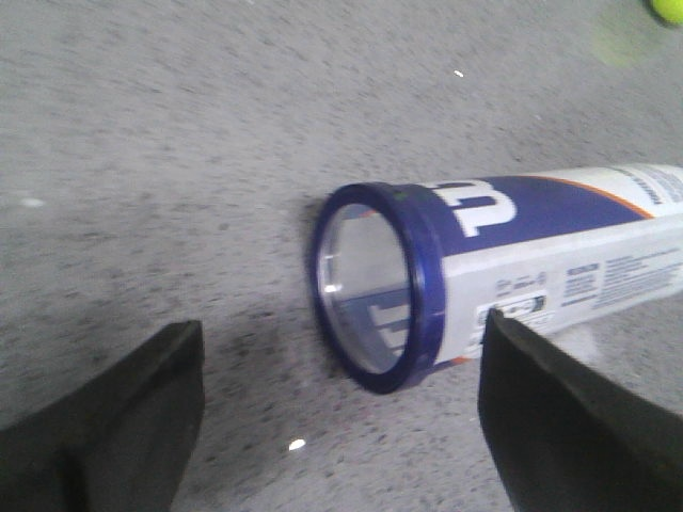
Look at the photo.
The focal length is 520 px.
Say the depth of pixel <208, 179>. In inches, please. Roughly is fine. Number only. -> 9
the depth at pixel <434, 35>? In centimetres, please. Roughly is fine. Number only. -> 33
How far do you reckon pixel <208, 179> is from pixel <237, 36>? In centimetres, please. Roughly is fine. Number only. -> 8
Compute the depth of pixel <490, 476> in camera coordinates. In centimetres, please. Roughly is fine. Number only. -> 24
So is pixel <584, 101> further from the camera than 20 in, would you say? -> no
